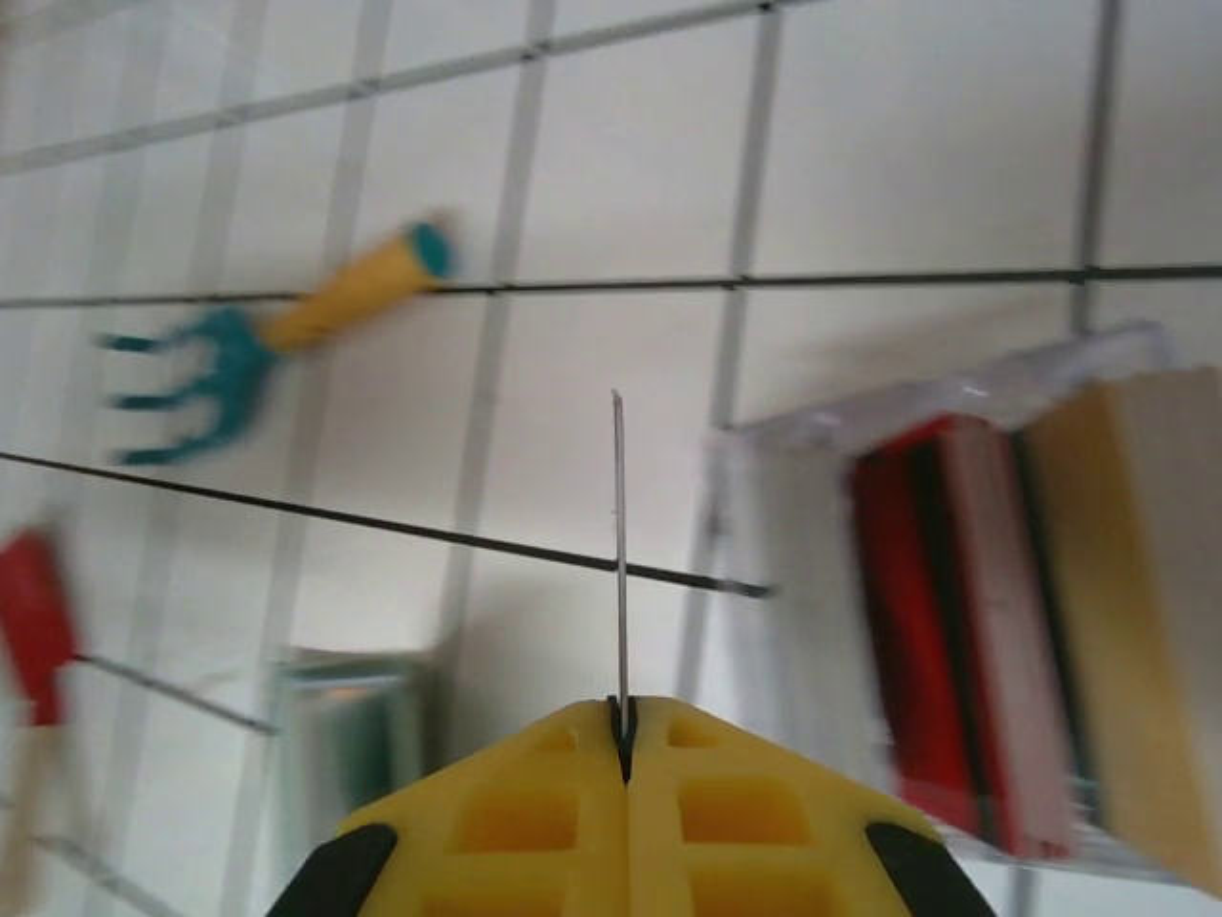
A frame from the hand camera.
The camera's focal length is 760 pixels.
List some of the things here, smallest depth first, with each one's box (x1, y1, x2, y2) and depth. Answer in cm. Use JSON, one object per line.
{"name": "tan book", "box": [1159, 369, 1222, 837], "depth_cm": 12.0}
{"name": "tan book", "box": [1027, 384, 1222, 894], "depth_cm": 13.2}
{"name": "red book", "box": [899, 416, 1018, 852], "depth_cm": 16.1}
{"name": "red book", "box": [852, 443, 985, 835], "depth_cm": 16.8}
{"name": "red spatula", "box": [0, 529, 76, 917], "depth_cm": 42.0}

